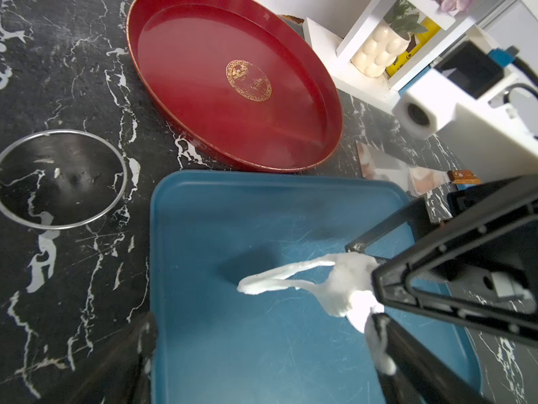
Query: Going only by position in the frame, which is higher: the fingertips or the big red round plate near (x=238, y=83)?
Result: the big red round plate near (x=238, y=83)
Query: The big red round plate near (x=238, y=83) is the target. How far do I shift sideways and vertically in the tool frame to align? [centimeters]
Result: 3.5cm to the left, 7.8cm up
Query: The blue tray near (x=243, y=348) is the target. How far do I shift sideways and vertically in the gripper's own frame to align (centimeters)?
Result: 1.8cm to the left, 10.1cm down
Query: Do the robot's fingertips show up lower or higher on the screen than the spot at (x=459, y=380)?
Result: higher
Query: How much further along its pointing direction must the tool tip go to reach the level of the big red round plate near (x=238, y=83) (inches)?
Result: 11.2in
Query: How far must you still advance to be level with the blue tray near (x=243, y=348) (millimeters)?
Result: 51mm
